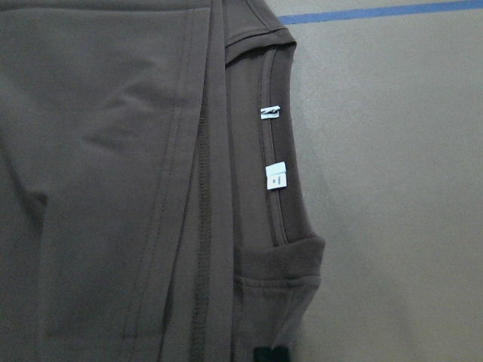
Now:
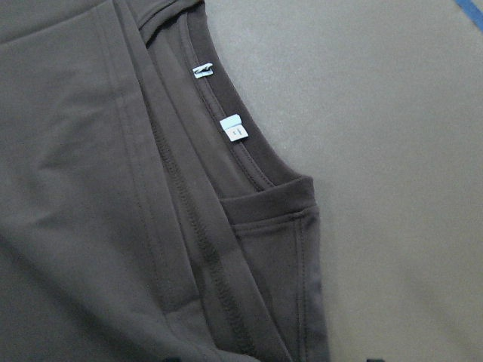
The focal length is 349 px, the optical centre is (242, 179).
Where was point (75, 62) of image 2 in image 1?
[155, 55]
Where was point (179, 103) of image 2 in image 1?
[237, 135]
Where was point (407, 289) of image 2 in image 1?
out of view
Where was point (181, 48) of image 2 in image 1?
[257, 82]
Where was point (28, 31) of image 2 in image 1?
[122, 7]
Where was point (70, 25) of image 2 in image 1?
[163, 17]
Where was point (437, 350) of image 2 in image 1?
out of view
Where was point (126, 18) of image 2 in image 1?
[217, 32]
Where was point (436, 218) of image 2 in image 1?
out of view
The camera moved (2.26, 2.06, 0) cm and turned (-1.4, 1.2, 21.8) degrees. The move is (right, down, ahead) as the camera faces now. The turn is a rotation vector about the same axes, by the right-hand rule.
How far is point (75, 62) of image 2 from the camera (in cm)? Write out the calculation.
Match in image 1: (155, 55)
Lens distortion: small
Without the rotation = (155, 55) rotated by (1.4, -1.2, -21.8) degrees = (105, 88)
Disparity in x = 105 - 75 = 30 px
Pixels from centre = 105 - 242 = -137 px
Depth = (focal length · move right - pixels from centre · move ahead) / disparity = (349 · 2.26 - (-137) · 0) / 30 = (788.74 - 0) / 30 = 788.74 / 30 = 26.3 cm
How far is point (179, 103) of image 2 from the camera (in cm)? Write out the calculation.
Match in image 1: (237, 135)
Lens distortion: small
Without the rotation = (237, 135) rotated by (1.4, -1.2, -21.8) degrees = (212, 133)
Disparity in x = 212 - 179 = 33 px
Pixels from centre = 212 - 242 = -30 px
Depth = (focal length · move right - pixels from centre · move ahead) / disparity = (349 · 2.26 - (-30) · 0) / 33 = (788.74 - 0) / 33 = 788.74 / 33 = 23.9 cm
